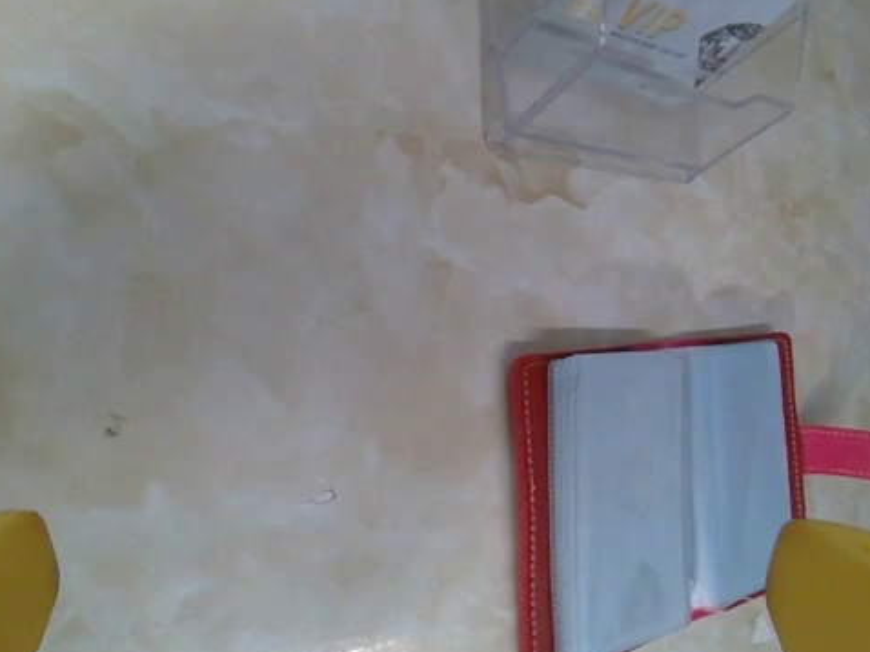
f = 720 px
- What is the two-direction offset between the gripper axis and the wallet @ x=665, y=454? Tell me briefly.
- Move 88 millimetres right and 87 millimetres down.
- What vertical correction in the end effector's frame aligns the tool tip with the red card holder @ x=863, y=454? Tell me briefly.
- It's 123 millimetres down in the gripper's frame.
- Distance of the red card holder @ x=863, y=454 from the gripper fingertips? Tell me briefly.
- It measures 287 millimetres.
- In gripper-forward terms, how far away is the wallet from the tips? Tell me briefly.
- 128 millimetres or so.
